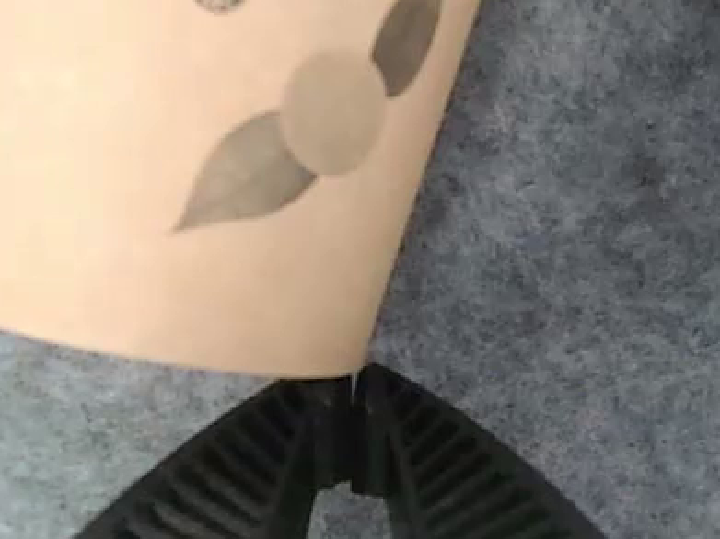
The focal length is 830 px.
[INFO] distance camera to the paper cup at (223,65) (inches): 3.4
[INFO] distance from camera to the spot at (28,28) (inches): 3.4
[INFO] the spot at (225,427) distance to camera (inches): 4.3
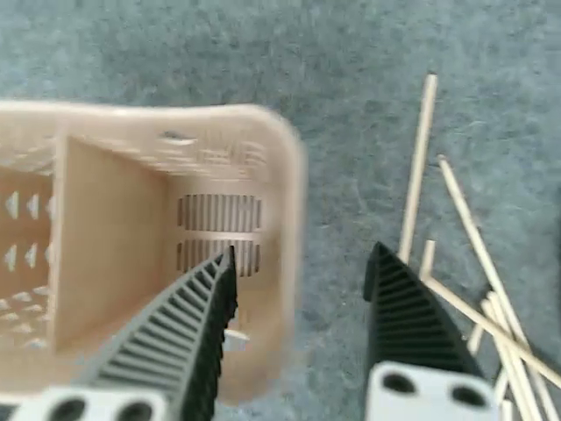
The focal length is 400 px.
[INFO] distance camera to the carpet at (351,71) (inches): 8.7
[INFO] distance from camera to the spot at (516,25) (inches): 8.5
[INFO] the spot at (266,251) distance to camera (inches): 9.3
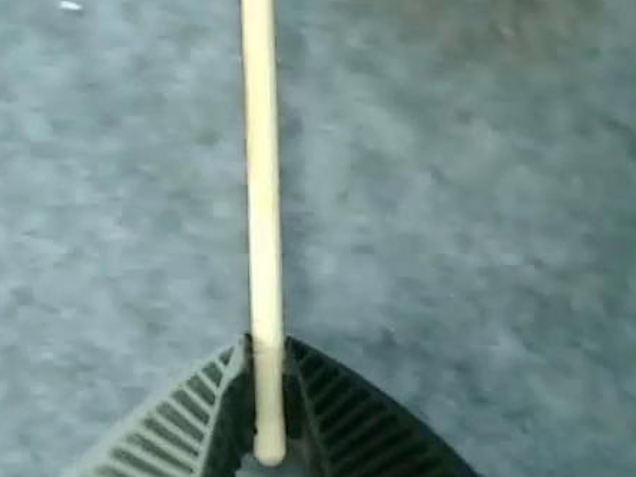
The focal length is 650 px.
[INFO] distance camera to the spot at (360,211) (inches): 4.7
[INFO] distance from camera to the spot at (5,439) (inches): 5.0
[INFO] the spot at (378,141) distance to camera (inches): 4.7
